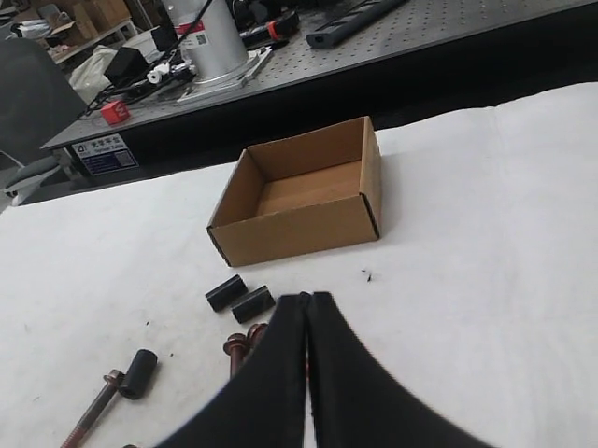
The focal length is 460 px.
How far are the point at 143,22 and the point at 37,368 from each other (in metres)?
2.925

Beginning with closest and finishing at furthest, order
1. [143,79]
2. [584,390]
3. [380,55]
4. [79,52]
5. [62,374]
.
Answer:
1. [584,390]
2. [62,374]
3. [380,55]
4. [143,79]
5. [79,52]

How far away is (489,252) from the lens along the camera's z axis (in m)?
0.316

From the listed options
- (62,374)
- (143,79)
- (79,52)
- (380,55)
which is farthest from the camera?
(79,52)

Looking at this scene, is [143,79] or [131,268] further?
[143,79]

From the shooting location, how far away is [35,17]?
251.5 cm

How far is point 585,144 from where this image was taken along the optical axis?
37.0cm

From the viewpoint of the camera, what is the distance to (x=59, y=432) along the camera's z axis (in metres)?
0.321

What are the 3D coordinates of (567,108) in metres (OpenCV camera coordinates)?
(0.236, -0.086, 0.416)

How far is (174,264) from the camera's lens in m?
0.438

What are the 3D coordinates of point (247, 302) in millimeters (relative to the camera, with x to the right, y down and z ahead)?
(-45, 75, 347)

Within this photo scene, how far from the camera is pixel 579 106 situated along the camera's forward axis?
0.412 metres

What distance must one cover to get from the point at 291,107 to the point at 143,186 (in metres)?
0.225

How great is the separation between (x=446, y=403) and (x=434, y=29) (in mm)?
498

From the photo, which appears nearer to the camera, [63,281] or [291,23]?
[63,281]

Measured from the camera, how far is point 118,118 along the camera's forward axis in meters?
0.739

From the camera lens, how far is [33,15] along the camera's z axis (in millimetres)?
2508

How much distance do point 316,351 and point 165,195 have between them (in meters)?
0.503

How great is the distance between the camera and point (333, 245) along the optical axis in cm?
37.4

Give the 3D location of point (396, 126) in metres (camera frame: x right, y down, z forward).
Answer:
(0.106, -0.092, 0.541)

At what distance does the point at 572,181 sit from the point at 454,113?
16.4 centimetres

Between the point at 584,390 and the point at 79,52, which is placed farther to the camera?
the point at 79,52

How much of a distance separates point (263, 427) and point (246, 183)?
1.352 feet
